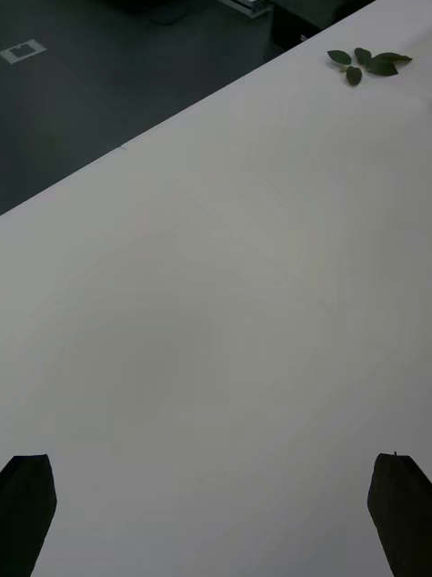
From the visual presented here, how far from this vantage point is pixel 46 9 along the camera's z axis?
2.18 meters

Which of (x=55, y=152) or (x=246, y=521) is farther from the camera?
(x=55, y=152)

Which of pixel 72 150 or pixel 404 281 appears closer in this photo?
pixel 404 281

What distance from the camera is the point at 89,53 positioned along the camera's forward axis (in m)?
1.97

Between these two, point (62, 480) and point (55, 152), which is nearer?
point (62, 480)

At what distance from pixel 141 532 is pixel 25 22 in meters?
2.77

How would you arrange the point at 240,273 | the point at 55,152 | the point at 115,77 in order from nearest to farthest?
the point at 240,273 → the point at 55,152 → the point at 115,77

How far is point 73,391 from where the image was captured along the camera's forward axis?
1.101 feet

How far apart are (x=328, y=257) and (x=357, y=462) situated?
220mm

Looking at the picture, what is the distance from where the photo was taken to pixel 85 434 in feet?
1.04

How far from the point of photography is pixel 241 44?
2.07m

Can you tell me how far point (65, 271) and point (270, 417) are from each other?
269 millimetres

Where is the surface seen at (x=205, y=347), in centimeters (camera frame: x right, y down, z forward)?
(-1.1, 5.9, 36.1)

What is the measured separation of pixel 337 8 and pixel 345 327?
226.5cm

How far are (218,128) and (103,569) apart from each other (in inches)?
20.93

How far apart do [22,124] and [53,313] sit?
1695mm

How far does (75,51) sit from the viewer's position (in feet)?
6.47

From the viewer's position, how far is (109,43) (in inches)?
79.81

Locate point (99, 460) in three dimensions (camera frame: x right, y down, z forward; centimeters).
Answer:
(-10.1, 14.9, 30.7)

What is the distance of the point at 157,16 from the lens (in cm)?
218.6

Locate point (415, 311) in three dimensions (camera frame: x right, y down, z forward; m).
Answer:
(0.217, 0.025, 0.387)

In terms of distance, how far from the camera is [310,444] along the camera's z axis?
0.32 m

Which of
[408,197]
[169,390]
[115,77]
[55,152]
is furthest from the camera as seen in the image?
[115,77]
